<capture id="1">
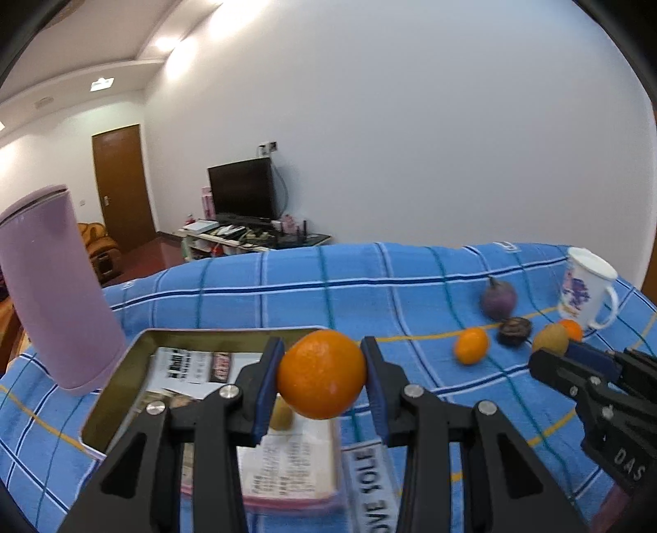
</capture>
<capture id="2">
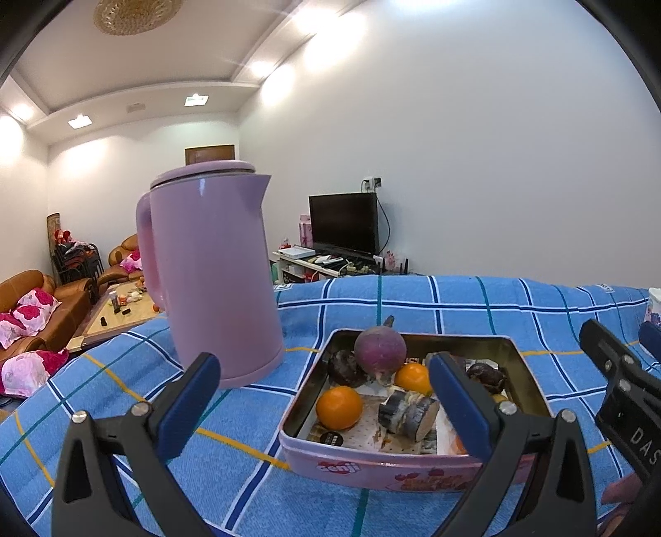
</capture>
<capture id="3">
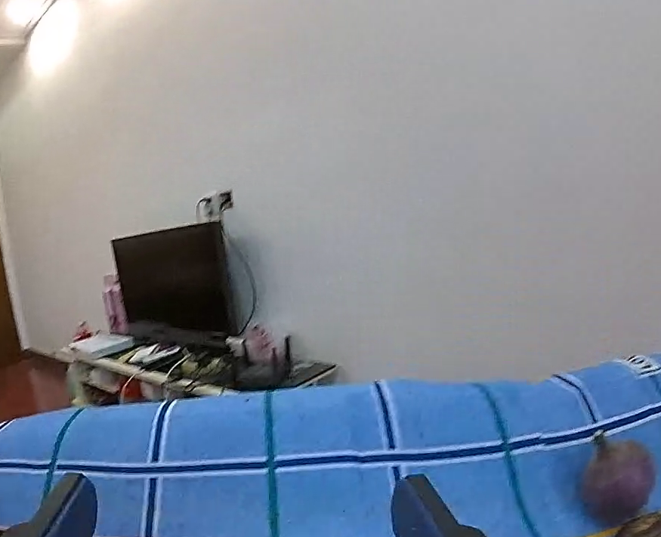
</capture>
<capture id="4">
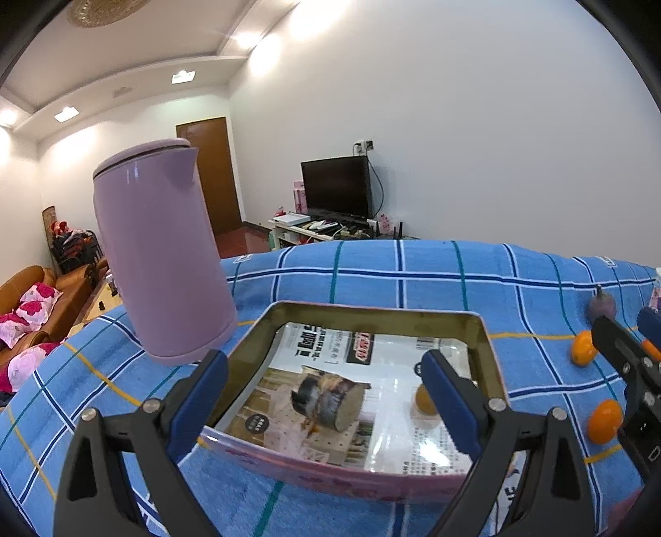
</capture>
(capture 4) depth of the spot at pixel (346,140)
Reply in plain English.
The scene depth at the spot at pixel (346,140) is 69 inches.
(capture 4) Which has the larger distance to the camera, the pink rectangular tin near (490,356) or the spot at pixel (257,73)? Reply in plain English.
Seen from the camera, of the pink rectangular tin near (490,356) and the spot at pixel (257,73) the further one is the spot at pixel (257,73).
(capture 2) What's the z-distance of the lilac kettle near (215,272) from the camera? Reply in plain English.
Seen from the camera, the lilac kettle near (215,272) lies at a depth of 9 inches.
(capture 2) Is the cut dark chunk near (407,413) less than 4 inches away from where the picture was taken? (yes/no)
No.
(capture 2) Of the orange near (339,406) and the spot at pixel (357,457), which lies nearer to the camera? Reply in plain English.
Out of the orange near (339,406) and the spot at pixel (357,457), closest to the camera is the spot at pixel (357,457).
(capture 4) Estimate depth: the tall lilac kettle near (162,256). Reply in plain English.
The camera is separated from the tall lilac kettle near (162,256) by 8 inches.
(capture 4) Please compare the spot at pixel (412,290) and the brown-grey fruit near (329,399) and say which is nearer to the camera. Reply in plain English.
In the depth comparison of the spot at pixel (412,290) and the brown-grey fruit near (329,399), the closer one is the brown-grey fruit near (329,399).
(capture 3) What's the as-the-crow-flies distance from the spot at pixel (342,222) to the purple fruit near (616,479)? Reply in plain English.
The spot at pixel (342,222) and the purple fruit near (616,479) are 53 inches apart.
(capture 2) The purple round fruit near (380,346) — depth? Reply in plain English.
Seen from the camera, the purple round fruit near (380,346) lies at a depth of 9 inches.
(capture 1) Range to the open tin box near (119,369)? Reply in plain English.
In camera coordinates, the open tin box near (119,369) has a depth of 7 inches.
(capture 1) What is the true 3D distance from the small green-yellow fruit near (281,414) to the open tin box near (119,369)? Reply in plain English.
The estimated distance from the open tin box near (119,369) to the small green-yellow fruit near (281,414) is 6 inches.
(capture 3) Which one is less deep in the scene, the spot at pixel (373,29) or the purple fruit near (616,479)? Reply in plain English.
Comparing the spot at pixel (373,29) with the purple fruit near (616,479), the nearer to the camera is the purple fruit near (616,479).
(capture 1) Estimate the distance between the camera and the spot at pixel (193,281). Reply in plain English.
The scene depth at the spot at pixel (193,281) is 12 inches.
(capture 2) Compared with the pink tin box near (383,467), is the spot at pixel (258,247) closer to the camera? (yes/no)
No.
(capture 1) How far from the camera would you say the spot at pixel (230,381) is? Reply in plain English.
The spot at pixel (230,381) is at a depth of 9 inches.
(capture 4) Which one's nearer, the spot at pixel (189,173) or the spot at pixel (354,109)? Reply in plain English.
Checking the spot at pixel (189,173) against the spot at pixel (354,109), the one with less depth is the spot at pixel (189,173).
